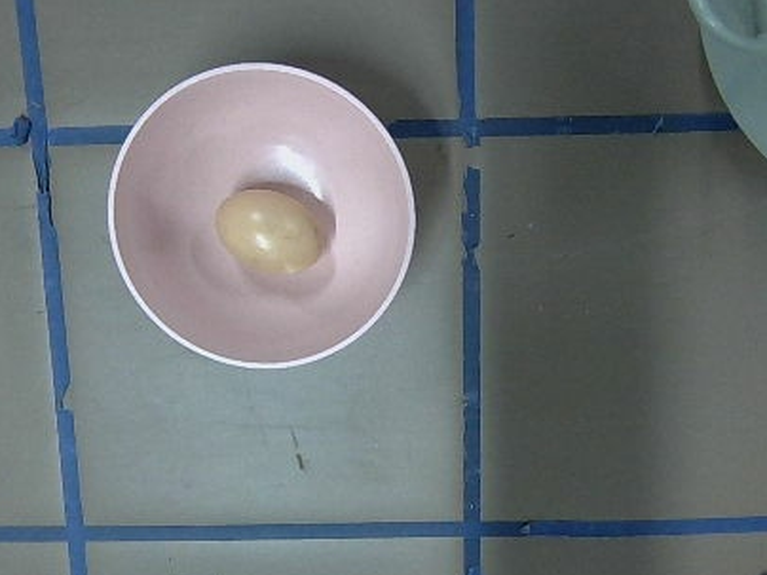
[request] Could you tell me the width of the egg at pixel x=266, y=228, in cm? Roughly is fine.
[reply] Approximately 5 cm.
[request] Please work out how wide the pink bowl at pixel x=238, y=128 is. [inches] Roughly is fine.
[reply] Approximately 6 in.
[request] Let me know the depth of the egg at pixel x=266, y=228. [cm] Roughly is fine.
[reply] Approximately 46 cm.
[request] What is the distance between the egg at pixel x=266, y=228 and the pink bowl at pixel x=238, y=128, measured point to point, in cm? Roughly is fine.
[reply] Approximately 6 cm.
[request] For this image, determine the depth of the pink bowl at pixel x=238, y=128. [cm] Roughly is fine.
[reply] Approximately 47 cm.
